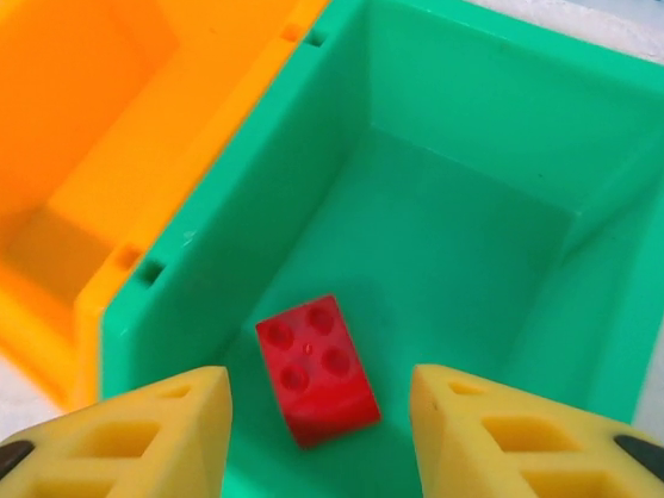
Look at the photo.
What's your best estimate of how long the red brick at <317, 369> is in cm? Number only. 4.8
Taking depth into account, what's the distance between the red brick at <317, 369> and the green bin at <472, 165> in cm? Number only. 10.9
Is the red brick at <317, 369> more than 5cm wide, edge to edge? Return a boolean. False
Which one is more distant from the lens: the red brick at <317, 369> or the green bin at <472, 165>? green bin
